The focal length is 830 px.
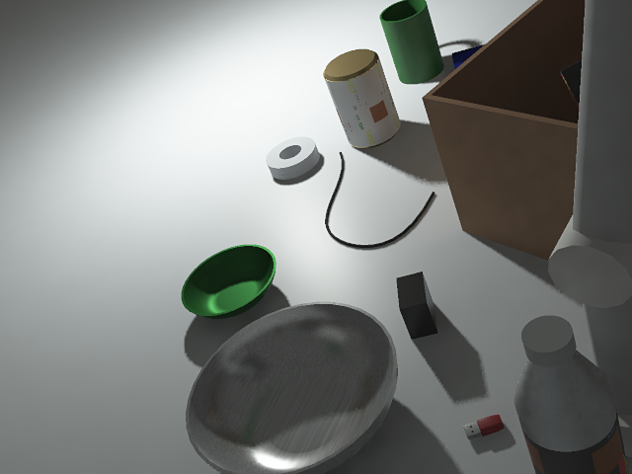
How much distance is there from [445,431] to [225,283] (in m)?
0.35

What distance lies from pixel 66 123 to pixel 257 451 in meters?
0.95

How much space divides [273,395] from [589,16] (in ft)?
1.61

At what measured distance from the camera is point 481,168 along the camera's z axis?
2.615ft

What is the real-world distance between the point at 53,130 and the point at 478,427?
108.5cm

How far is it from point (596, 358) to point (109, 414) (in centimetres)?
50.4

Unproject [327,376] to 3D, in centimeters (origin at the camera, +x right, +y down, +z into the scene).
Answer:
(1.1, 13.3, 78.7)

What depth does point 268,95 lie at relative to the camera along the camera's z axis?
1311 mm

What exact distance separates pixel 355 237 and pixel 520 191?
231 mm

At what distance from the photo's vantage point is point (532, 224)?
0.80 m

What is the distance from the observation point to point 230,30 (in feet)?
5.21

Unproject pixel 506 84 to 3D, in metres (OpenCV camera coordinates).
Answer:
(0.197, -0.158, 0.861)

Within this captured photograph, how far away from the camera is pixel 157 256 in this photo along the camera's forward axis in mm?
1060

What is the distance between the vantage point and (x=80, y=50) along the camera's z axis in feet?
5.92

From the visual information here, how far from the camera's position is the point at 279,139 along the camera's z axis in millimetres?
1186

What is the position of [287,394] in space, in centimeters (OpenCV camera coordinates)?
(-2.7, 15.0, 78.8)

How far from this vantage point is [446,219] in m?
0.92

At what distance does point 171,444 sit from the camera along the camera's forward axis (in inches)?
31.28
